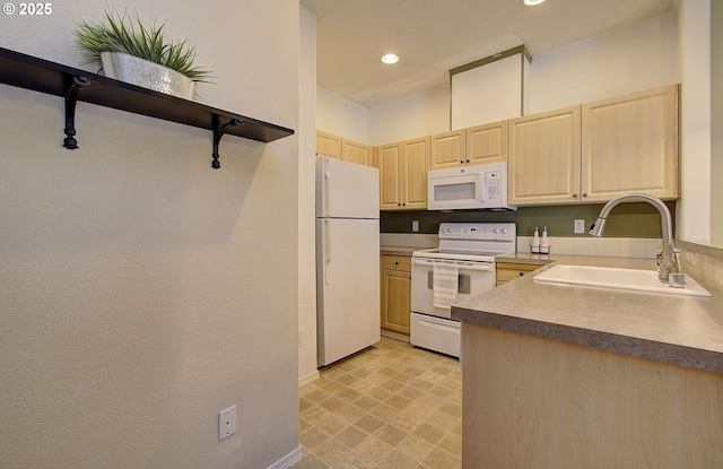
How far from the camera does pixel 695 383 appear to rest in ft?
2.17

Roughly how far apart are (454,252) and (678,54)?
2.15 m

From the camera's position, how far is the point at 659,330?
728 mm

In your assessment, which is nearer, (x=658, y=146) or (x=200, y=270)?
(x=200, y=270)

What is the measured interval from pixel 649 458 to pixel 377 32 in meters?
2.87

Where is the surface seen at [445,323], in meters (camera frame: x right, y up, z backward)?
(0.76, -0.80, -2.79)

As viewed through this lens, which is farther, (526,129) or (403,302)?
(403,302)

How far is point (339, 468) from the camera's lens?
1500mm

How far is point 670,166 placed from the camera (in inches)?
83.3

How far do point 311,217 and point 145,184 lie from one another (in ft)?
4.68

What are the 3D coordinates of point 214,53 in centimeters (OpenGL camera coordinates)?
(-59, 72, -124)

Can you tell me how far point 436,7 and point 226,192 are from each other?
2.07 m

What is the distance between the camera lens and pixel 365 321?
2.90m

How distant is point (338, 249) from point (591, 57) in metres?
2.69

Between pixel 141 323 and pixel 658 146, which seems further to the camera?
pixel 658 146

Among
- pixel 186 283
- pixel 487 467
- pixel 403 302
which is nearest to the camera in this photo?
pixel 487 467

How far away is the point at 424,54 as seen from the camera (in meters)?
2.88

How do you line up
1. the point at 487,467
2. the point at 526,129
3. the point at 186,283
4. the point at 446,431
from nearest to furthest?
the point at 487,467
the point at 186,283
the point at 446,431
the point at 526,129

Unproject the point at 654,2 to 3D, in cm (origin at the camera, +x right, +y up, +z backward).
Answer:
(209, 165, -221)

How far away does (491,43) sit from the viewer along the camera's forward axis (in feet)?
8.88

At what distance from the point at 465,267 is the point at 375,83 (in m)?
2.24

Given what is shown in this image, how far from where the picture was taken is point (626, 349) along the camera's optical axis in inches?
27.4

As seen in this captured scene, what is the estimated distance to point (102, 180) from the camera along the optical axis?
969 mm
